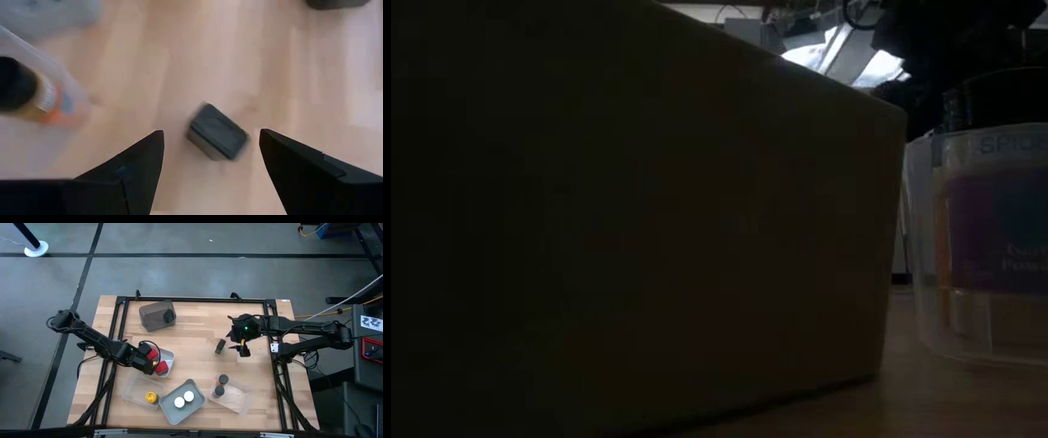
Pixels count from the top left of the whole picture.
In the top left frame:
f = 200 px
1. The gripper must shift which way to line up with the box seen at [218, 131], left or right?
right
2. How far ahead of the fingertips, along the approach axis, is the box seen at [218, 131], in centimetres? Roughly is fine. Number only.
7
